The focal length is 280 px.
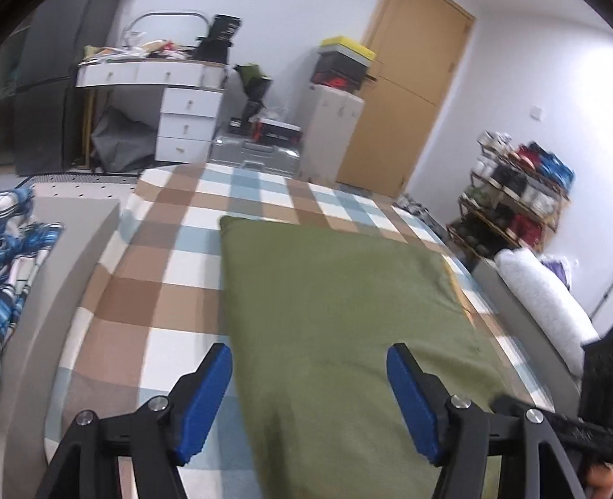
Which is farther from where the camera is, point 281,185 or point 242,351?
point 281,185

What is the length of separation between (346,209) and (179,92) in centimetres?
123.8

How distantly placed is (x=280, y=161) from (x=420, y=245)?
95.6cm

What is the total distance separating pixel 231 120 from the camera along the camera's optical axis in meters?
1.30

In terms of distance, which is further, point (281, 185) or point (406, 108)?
point (406, 108)

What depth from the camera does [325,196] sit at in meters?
0.58

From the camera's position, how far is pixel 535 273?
1.199 feet

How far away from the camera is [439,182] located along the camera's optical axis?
80.94 inches

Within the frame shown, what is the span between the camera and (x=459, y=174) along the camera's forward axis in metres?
1.85

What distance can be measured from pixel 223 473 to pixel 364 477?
0.276 feet

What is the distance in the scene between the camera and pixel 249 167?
1302 mm

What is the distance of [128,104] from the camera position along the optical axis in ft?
4.48

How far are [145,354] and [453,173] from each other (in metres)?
2.27

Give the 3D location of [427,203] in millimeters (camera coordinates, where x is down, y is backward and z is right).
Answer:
(-408, -2148, 1015)

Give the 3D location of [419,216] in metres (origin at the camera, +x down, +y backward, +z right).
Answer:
(-0.252, -1.881, 0.812)

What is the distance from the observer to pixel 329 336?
196 millimetres

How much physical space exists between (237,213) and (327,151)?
126.6cm

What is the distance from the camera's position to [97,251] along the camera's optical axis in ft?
0.66

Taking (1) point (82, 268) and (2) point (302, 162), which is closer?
(1) point (82, 268)

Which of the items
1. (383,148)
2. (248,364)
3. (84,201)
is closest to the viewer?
(248,364)

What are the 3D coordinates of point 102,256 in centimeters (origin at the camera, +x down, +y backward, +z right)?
(0.1, -21.0, -19.3)

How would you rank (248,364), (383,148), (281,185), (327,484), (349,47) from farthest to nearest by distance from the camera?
(383,148) > (349,47) > (281,185) > (248,364) > (327,484)

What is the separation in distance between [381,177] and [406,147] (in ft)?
1.16
